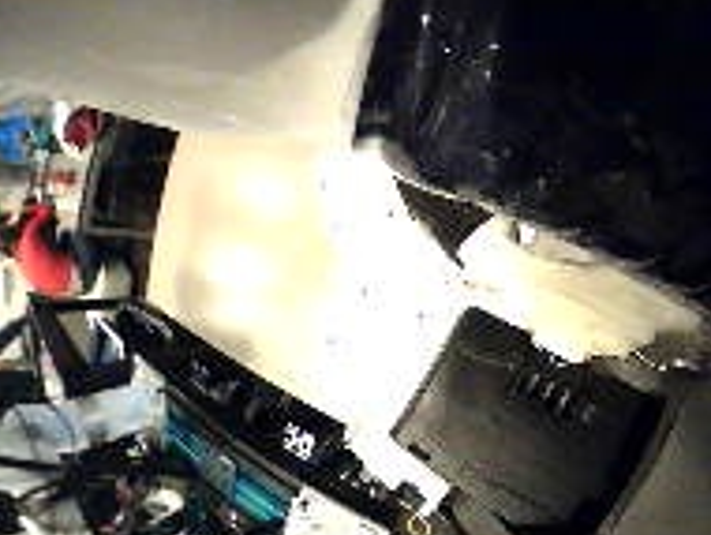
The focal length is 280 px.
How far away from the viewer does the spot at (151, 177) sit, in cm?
171.8

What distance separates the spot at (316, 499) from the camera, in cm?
30.2

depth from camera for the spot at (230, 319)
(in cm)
45.7

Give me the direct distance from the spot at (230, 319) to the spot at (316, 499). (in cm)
31.6

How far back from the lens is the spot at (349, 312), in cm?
36.3

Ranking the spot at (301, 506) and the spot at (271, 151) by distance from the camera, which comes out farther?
spot at (271, 151)

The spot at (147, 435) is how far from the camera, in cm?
44.4

